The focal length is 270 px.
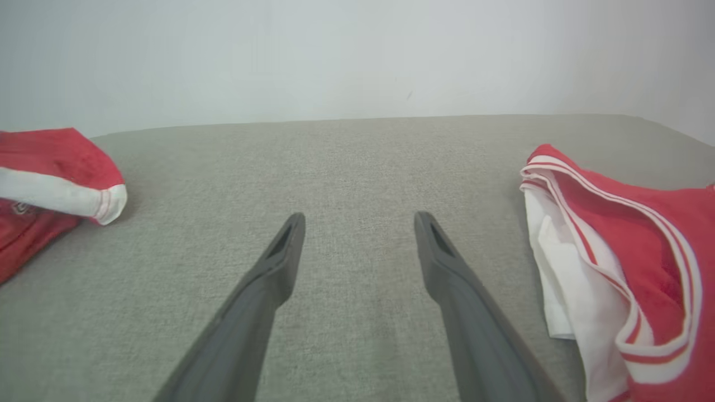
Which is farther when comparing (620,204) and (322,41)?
(322,41)

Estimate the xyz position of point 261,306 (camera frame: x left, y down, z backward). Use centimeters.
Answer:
(2.6, 2.5, -7.1)

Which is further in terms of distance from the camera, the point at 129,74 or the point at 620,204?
the point at 129,74

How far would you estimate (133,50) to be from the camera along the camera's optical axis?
1.498 feet

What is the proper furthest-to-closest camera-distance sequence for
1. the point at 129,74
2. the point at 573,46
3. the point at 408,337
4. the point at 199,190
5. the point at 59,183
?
1. the point at 573,46
2. the point at 129,74
3. the point at 199,190
4. the point at 59,183
5. the point at 408,337

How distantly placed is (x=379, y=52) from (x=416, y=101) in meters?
0.129

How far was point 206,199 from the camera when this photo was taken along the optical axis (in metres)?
0.241

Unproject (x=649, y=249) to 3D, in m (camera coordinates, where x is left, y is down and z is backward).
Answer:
(-0.195, 0.024, -0.171)

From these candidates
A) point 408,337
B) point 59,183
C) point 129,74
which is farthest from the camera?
point 129,74

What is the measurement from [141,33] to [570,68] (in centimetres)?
86.9

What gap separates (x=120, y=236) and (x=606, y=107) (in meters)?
0.978

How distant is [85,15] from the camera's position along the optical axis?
416mm

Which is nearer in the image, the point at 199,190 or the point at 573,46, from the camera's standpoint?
the point at 199,190

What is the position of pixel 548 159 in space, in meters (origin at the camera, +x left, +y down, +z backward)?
(-0.158, -0.044, -0.221)

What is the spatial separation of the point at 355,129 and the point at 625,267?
1.026 ft

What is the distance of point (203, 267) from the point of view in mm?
187

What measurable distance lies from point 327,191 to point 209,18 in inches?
17.36

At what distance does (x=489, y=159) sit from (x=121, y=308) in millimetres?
347

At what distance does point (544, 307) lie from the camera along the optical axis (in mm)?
171

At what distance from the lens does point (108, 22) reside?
42.7cm

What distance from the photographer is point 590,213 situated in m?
0.203

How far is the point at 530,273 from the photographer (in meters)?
0.190

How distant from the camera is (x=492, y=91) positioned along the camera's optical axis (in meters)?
0.596
